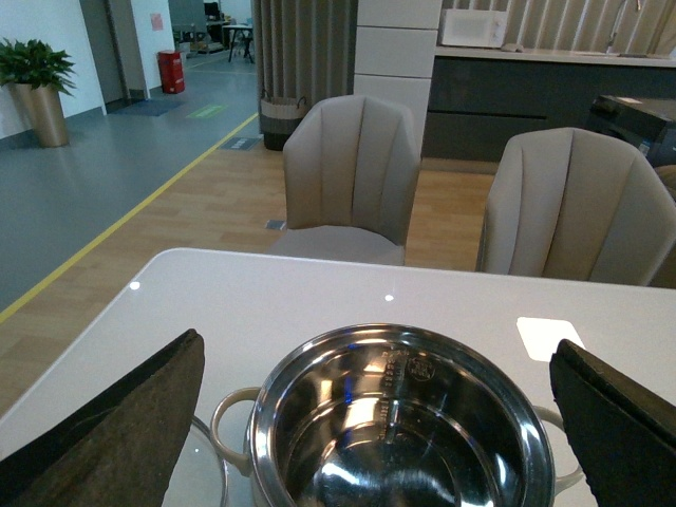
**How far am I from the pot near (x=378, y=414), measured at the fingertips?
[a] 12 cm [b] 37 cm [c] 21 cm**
[b] 37 cm

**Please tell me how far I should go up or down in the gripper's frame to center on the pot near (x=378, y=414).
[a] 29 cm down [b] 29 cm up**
[a] 29 cm down

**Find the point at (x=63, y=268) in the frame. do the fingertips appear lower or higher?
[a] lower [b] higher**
[a] lower

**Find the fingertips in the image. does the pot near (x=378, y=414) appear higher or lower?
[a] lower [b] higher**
[a] lower

